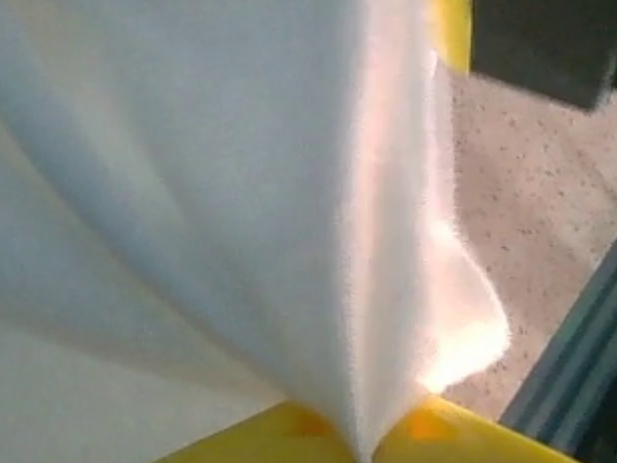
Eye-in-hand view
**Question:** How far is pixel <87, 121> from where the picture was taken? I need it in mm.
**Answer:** 233

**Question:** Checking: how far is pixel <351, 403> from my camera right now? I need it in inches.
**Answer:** 3.4

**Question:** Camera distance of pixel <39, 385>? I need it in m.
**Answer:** 0.282

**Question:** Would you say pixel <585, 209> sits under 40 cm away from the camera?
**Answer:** no

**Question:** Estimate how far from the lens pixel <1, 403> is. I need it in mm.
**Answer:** 277

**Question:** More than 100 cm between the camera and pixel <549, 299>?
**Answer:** no

